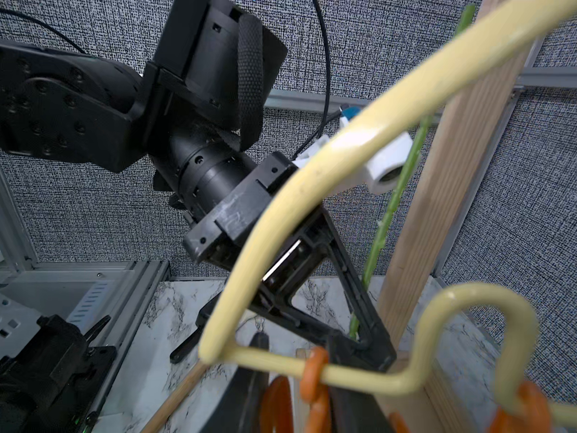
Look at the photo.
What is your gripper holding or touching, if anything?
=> It seems to be holding or touching an orange piece on a cream-coloured hanger.
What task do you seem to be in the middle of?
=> I seem to be handling a cream-coloured hanger with orange pieces on it.
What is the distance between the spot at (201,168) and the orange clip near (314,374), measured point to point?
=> approximately 12.6 cm
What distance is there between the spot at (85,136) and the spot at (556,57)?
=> approximately 72.1 cm
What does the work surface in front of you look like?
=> It is a white surface with a grey marble pattern.
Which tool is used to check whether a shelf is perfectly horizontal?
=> A spirit level
